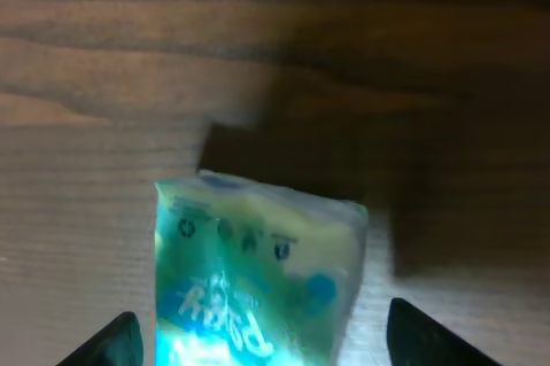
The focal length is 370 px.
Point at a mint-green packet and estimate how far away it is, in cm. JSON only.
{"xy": [262, 242], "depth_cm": 8.2}
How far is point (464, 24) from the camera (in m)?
0.09
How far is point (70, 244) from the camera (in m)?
0.14
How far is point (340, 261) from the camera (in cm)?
8.2
